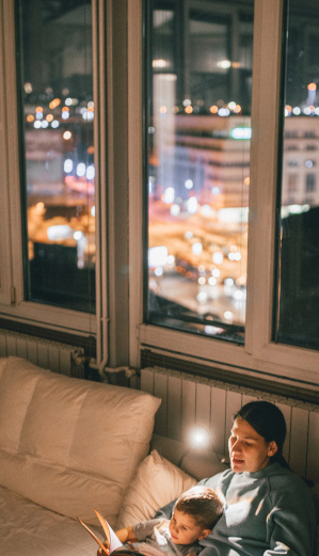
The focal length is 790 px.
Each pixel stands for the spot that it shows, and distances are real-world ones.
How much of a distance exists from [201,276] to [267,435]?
1.16 m

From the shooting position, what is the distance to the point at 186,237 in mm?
3412

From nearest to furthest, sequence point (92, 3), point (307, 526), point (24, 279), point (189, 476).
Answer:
point (307, 526) < point (189, 476) < point (92, 3) < point (24, 279)

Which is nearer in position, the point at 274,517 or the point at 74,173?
the point at 274,517

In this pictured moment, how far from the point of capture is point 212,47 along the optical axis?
3.21 metres

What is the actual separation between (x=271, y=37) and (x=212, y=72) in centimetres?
46

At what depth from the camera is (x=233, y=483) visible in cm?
237

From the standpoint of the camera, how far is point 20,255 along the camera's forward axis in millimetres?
3989

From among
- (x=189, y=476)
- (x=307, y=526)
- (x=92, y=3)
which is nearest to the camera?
(x=307, y=526)

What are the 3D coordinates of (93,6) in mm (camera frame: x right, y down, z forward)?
(-268, -1094, 3299)

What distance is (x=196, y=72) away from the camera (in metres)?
3.31

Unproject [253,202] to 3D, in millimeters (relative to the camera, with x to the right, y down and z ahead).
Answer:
(346, -277, 2925)

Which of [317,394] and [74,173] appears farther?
[74,173]

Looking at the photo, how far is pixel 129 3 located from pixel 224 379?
157 centimetres

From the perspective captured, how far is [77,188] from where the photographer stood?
3754 mm

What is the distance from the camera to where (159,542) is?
2.26 m

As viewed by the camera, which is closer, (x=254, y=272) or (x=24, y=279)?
(x=254, y=272)

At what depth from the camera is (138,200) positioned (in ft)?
11.1

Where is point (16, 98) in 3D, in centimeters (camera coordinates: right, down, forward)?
(-69, -86, 390)

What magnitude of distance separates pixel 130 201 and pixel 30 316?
2.97ft

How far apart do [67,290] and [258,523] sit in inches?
78.2

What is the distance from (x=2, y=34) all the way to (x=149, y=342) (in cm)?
168

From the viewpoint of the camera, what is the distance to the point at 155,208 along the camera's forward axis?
341cm
